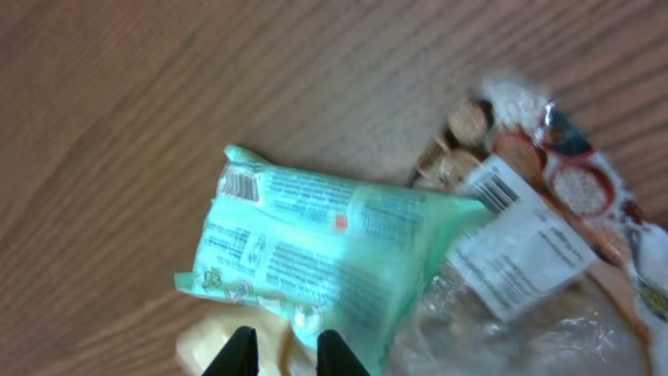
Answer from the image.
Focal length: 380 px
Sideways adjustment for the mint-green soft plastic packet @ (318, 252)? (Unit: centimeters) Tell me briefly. Looks like 1.2 centimetres to the right.
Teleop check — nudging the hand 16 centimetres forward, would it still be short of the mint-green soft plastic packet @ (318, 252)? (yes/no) no
